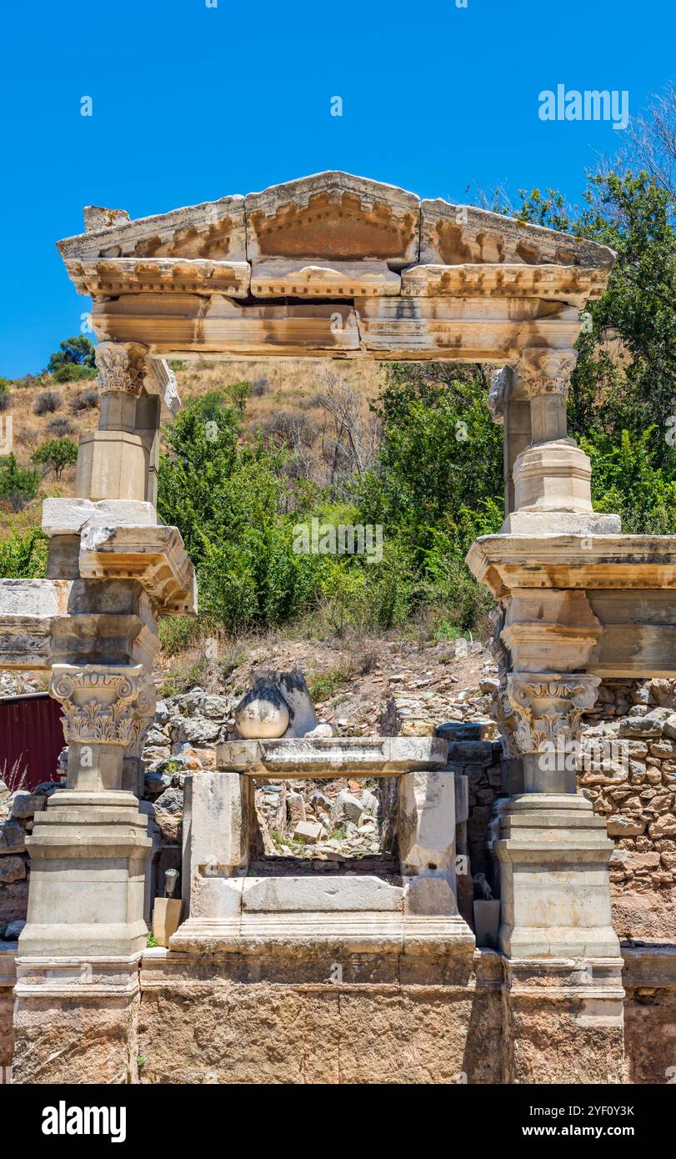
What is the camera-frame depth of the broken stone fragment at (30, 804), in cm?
844.5
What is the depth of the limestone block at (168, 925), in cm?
759.8
